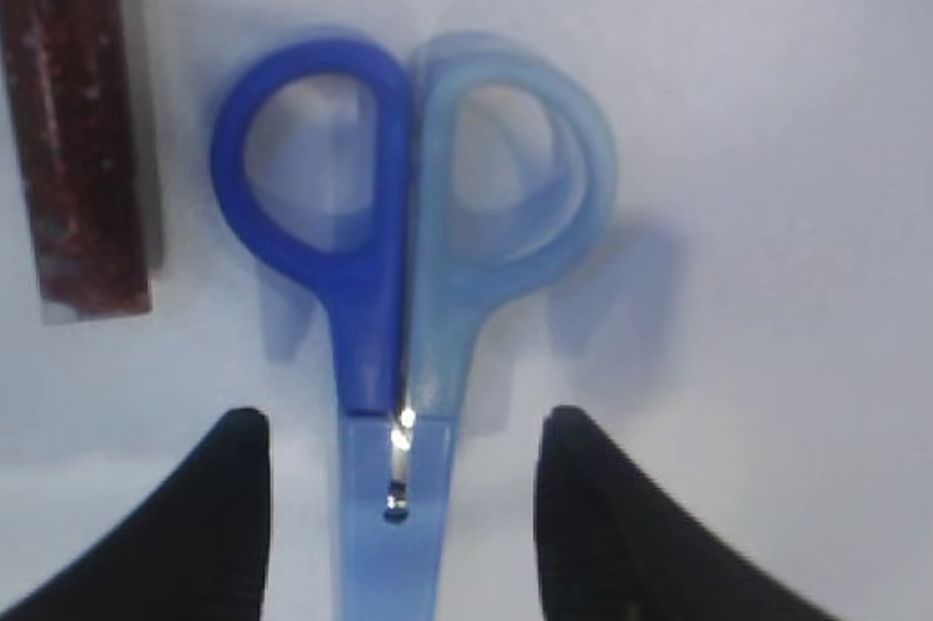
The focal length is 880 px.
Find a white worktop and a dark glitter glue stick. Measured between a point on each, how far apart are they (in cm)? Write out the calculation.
White worktop: at (784, 53), depth ~ 11.4 cm
Dark glitter glue stick: at (63, 67), depth ~ 10.4 cm
Difference in the image plane ~ 8.8 cm
Depth difference = 11.4 - 10.4 = 1.0 cm
Distance = sqrt(difference in the image plane**2 + depth difference**2) = sqrt(8.8**2 + 1.0**2) = 8.9 cm
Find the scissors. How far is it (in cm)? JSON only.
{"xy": [404, 355], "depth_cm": 12.6}
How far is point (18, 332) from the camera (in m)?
0.131
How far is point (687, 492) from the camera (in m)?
0.145
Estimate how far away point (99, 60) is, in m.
0.105
